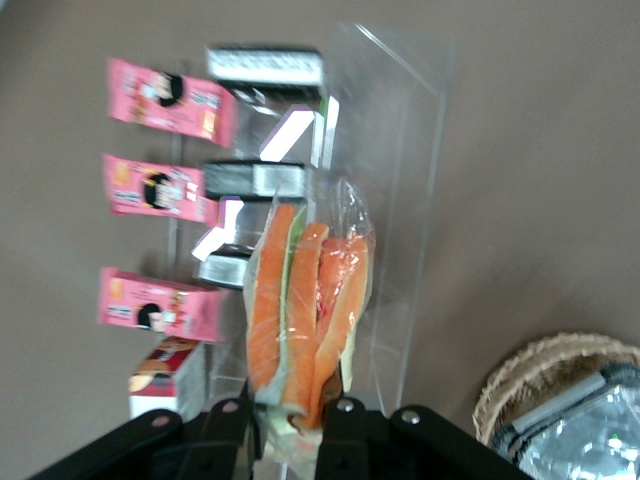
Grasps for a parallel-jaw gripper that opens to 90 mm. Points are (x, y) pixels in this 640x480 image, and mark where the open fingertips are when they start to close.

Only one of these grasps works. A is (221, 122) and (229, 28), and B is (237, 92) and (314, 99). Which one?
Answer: A

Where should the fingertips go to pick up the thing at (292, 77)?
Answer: [[274, 43], [275, 113]]

